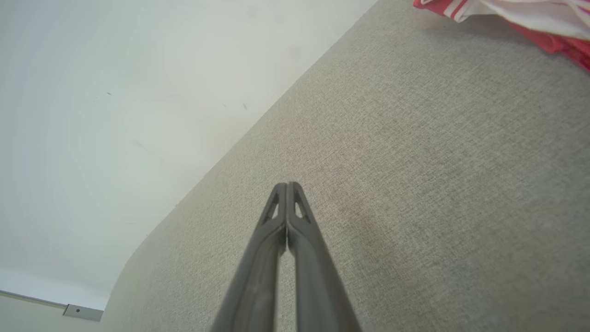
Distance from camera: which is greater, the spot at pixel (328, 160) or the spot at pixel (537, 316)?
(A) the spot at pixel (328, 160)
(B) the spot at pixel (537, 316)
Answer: (A)
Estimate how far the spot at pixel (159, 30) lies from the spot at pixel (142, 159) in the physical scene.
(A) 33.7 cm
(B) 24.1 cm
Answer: (A)
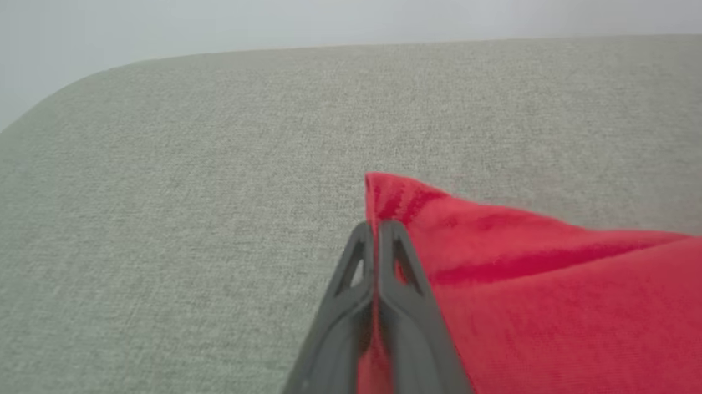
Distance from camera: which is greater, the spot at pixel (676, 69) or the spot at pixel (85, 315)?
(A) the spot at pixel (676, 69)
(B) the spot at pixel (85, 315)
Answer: (A)
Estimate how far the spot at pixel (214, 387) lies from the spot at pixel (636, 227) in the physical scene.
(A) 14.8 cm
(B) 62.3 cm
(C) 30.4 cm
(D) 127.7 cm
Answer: (A)
